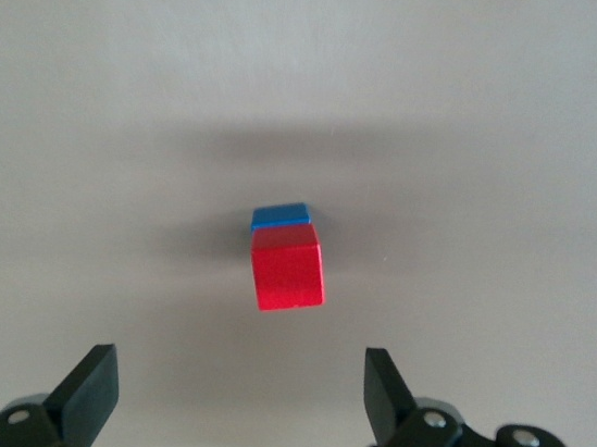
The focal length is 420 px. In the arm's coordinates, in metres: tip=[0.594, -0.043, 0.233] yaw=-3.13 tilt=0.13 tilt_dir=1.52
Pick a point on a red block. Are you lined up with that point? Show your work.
Red block: at (289, 267)
Going straight down, the gripper lands at: (259, 212)
Error right in the image: about 0.023 m
Error up in the image: about -0.018 m
Image right, in the arm's axes = (cos(yaw), sin(yaw)) = (cos(-3.13), sin(-3.13)) = (-1.000, -0.012)
Image up, in the arm's axes = (-sin(yaw), cos(yaw)) = (0.012, -1.000)
Move = error right * image right + error up * image up = 0.023 * (-1.000, -0.012) + (-0.018) * (0.012, -1.000) = (-0.023, 0.018) m
Target = tip + move = (0.594, -0.043) + (-0.023, 0.018) = (0.571, -0.025) m
Length of the move = sqrt((-0.023)^2 + 0.018^2) = 0.029 m
Lined up (within 0.02 m)? 0.029 >= 0.02, so no
